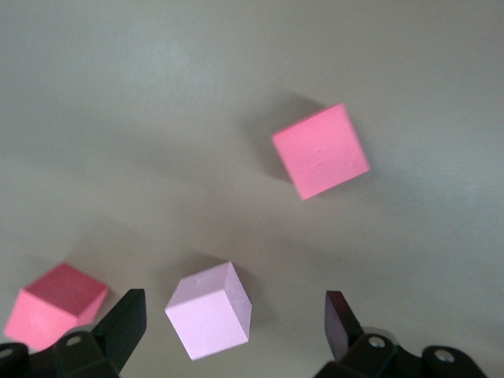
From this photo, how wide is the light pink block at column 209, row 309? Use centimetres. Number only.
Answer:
8.2
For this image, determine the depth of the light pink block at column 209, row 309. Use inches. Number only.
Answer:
11.2
